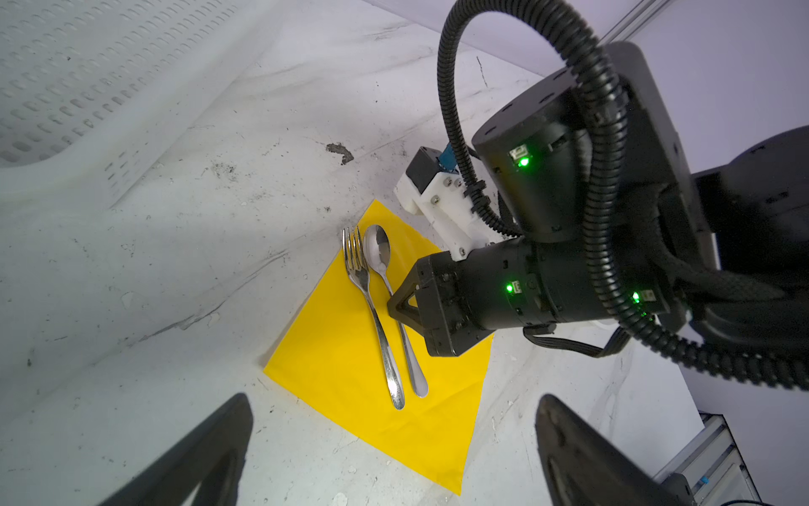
From the camera's view, which side of the silver fork at 352,241, left or right, is nearer to the gripper?
right

After turning this image 90 degrees to the right, is the white tray at 113,71 in the top or bottom half?
top

If the white tray at 113,71 swapped spots with whatever lies at the centre of the frame, would the white tray at 113,71 head left or right?
right

To nudge the silver fork at 352,241 with the gripper, which way should the gripper head, left or right, from the camera's view?
left

